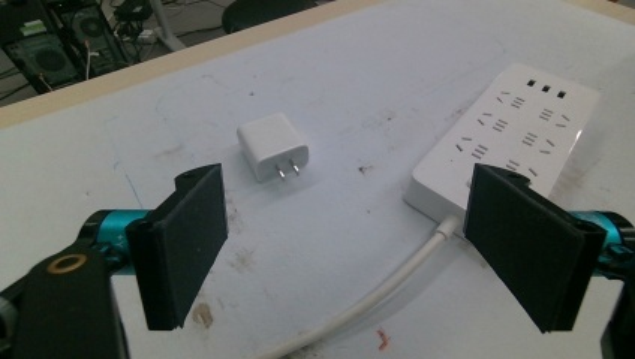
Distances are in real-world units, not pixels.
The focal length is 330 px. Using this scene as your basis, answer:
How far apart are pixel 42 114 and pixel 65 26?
1.295 meters

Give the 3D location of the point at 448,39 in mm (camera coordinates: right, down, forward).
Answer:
(175, -188, 433)

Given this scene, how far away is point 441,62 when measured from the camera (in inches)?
15.62

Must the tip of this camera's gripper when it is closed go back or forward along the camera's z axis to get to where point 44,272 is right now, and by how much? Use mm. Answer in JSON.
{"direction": "back", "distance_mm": 53}

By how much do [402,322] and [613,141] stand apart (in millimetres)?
283

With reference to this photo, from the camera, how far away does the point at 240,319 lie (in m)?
0.205

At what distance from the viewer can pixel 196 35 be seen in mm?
1825

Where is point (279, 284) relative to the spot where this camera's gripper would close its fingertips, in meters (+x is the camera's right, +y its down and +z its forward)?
(-0.036, 0.064, 0.106)

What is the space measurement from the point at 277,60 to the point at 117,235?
360 mm

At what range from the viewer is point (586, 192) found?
27.1 centimetres

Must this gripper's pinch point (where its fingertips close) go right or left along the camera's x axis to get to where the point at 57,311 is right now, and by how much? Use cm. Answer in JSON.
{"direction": "left", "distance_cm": 5.1}

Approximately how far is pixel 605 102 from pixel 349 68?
0.920ft

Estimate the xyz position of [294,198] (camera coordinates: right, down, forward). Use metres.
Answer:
(-0.019, 0.015, 0.265)

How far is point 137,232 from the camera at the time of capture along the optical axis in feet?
0.221

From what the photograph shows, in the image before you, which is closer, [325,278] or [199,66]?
[325,278]

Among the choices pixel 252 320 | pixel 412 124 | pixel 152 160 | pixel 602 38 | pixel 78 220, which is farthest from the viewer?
pixel 602 38

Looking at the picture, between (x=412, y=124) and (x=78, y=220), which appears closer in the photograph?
(x=78, y=220)

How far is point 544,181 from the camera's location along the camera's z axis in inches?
9.44

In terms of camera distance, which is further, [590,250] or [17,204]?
[17,204]

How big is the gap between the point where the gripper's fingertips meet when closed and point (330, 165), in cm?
17.6

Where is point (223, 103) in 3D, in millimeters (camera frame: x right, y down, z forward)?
(-99, -80, 344)

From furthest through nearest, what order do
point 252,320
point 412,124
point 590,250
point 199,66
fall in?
point 199,66
point 412,124
point 252,320
point 590,250

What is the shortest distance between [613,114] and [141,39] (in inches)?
78.12

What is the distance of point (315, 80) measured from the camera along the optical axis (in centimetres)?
37.2

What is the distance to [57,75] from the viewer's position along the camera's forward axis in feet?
3.992

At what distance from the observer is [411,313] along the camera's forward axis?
0.682 feet

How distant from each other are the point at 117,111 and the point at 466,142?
0.341 meters
